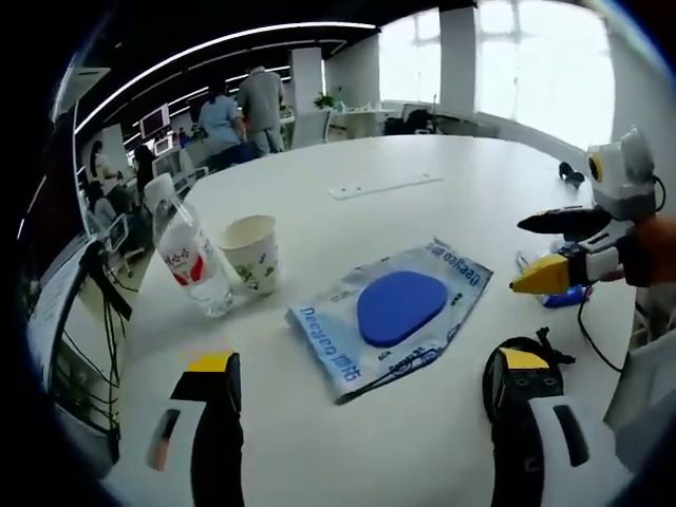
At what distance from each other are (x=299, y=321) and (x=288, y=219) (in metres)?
0.248

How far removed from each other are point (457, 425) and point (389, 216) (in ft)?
1.105

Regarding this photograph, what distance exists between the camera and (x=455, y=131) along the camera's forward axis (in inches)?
85.92

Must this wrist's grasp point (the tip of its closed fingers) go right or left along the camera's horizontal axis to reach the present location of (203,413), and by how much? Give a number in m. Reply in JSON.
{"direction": "left", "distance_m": 0.052}

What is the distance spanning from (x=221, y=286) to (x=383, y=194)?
14.15 inches

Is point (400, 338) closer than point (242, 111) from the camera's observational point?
Yes

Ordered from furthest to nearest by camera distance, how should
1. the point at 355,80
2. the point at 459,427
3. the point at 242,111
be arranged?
the point at 355,80
the point at 242,111
the point at 459,427

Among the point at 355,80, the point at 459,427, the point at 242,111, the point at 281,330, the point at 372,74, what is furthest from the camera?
the point at 355,80

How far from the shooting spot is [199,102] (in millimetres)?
1828

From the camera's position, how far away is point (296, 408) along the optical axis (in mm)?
159

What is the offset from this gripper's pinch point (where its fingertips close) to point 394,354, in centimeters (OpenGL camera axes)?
(3.6, -3.7, -6.8)

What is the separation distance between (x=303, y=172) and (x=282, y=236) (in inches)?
13.01

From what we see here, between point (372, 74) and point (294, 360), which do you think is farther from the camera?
point (372, 74)

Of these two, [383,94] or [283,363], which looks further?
[383,94]

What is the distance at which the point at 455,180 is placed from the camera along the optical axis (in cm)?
53.0

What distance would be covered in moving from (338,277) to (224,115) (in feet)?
7.774

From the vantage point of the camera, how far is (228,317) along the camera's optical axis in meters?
0.234

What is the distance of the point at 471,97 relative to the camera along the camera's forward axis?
2030 millimetres

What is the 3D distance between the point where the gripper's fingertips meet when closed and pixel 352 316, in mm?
103

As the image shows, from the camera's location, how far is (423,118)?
7.180 ft

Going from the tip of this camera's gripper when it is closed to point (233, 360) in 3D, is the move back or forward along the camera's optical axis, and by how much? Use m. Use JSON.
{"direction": "back", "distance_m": 0.036}

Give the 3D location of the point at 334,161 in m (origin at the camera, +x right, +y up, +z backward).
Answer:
(-0.080, 0.323, -0.678)

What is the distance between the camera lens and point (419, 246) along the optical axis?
297mm

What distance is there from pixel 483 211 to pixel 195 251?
1.575 feet

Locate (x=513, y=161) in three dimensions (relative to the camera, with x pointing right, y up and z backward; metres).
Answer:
(0.714, 0.456, -0.773)

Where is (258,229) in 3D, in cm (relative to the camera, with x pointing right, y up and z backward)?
(-11.8, 3.6, -24.2)

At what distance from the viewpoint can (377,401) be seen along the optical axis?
16.4cm
